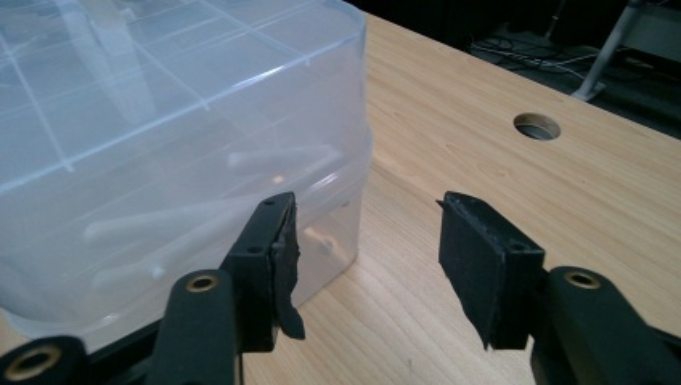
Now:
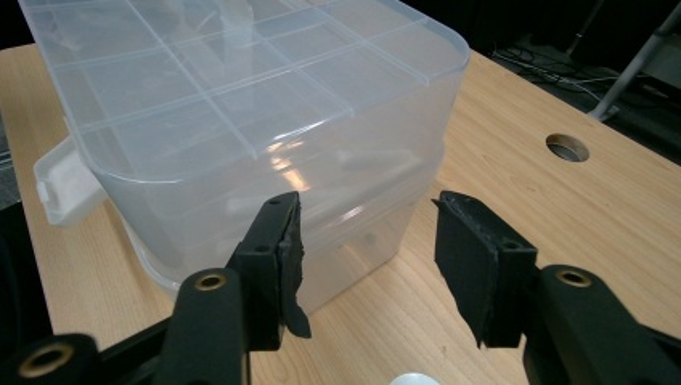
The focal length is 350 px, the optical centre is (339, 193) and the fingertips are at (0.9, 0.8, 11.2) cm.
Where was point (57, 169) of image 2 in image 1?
out of view
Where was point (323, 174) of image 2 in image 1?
[214, 182]
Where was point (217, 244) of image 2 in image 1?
[95, 275]
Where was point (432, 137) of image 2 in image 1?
[354, 126]
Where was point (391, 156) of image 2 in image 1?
[303, 153]
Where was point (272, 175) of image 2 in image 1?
[141, 190]
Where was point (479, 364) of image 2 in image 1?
[449, 375]
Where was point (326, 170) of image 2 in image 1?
[218, 178]
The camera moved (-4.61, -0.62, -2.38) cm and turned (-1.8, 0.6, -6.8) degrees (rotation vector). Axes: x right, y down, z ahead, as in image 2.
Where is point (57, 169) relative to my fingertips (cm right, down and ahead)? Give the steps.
Match in image 1: out of view, so can't triangulate
Estimated depth ≈ 25.2 cm
Right of the camera ≈ -20.6 cm
Down from the camera ≈ -1.8 cm
From the fingertips = (right, down, depth) − fingertips = (-20.6, -1.8, 25.2) − (0.9, 0.8, 11.2) = (-21.5, -2.6, 14.0) cm
Between the fingers? no
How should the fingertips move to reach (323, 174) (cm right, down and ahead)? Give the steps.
Match in image 1: (214, 182)
Lens distortion: small
Without the rotation = (214, 182) rotated by (1.8, -0.6, 6.8) degrees = (212, 156)
Parallax in x = 212 − 323 = -111 px
Pixels from centre = 212 − 339 = -127 px
Depth = (focal length × move right − pixels from centre × move ahead) / parallax = (350 × (-4.61) − (-127) × (-2.38)) / (-111) = (-1613.5 − 302.26) / (-111) = -1915.76 / (-111) = 17.3 cm
Right of the camera = (x − centre x) × depth / focal length = (323 − 339) × 17.3 / 350 = -0.8 cm
Down from the camera = (y − centre y) × depth / focal length = (174 − 193) × 17.3 / 350 = -0.9 cm
From the fingertips = (right, down, depth) − fingertips = (-0.8, -0.9, 17.3) − (0.9, 0.8, 11.2) = (-1.7, -1.7, 6.1) cm
Between the fingers? no
